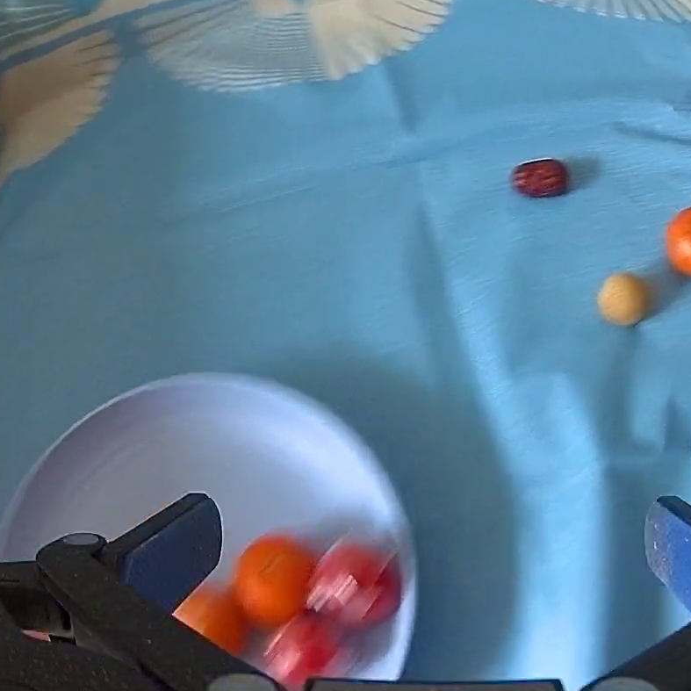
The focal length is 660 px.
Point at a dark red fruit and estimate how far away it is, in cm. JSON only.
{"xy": [541, 179], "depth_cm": 35.3}
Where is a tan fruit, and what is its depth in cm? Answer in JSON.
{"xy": [624, 299], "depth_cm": 30.3}
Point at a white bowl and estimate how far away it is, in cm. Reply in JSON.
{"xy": [106, 451], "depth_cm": 27.8}
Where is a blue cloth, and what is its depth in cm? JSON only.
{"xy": [282, 284], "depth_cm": 34.5}
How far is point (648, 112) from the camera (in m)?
0.391
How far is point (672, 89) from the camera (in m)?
0.402
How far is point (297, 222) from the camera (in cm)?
36.7
